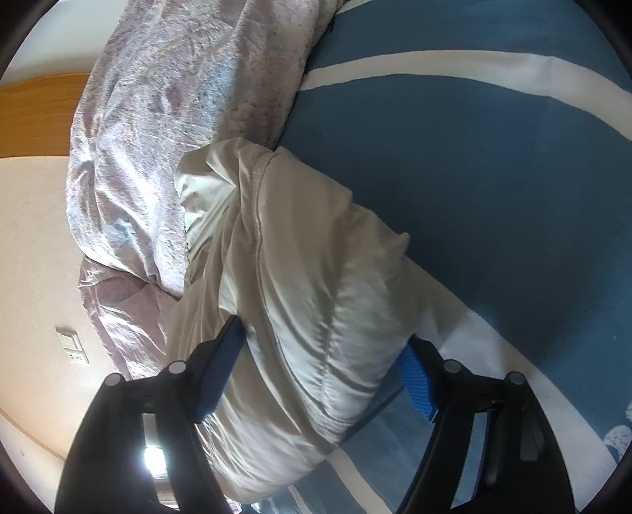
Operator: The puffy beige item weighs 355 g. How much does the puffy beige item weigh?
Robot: 355 g
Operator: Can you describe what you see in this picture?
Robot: Two black gripper fingers with blue pads are at a puffy pale beige item lying on a blue cloth with white stripes, next to a shiny silvery-pink fabric, with a wall and an outlet or switch plate in the background.
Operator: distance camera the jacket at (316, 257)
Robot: Approximately 9 centimeters.
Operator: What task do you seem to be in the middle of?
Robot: Handling or folding a puffy garment
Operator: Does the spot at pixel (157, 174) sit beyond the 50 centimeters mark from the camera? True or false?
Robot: false
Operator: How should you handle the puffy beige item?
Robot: Pinch a good fold of the fabric gently and move it slowly so it doesn't slip or snag.
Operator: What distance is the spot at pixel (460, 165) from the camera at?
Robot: It's 9 centimeters away.
